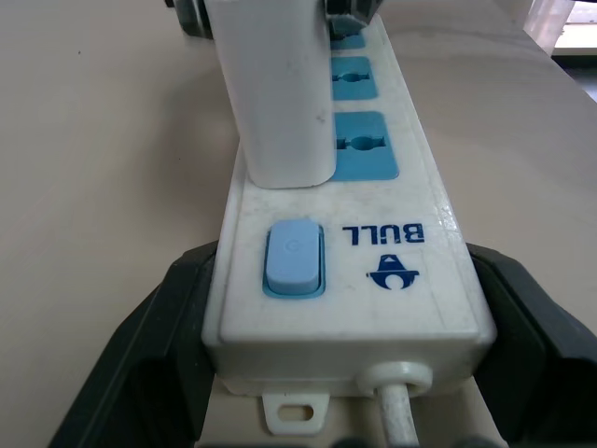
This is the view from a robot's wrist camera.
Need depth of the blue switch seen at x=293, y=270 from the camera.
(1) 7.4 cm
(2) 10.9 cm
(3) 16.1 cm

1

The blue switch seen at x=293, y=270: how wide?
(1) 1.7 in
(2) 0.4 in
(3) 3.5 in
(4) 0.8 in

2

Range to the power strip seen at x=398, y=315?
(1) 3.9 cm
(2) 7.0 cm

2

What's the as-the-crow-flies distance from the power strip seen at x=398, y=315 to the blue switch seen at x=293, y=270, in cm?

2.2 cm

